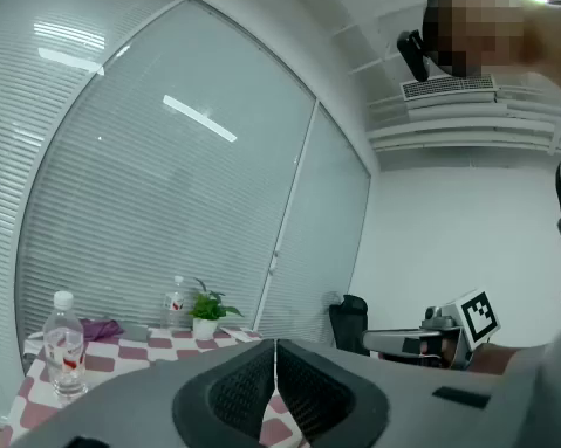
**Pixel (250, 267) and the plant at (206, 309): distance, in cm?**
~34.6 centimetres

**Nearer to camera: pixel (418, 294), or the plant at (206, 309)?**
The closer one is the plant at (206, 309).

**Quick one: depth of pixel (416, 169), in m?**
Roughly 1.820 metres.

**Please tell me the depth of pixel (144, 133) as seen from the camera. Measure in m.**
Its depth is about 0.559 metres.

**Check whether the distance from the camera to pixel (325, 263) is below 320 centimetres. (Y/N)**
Y

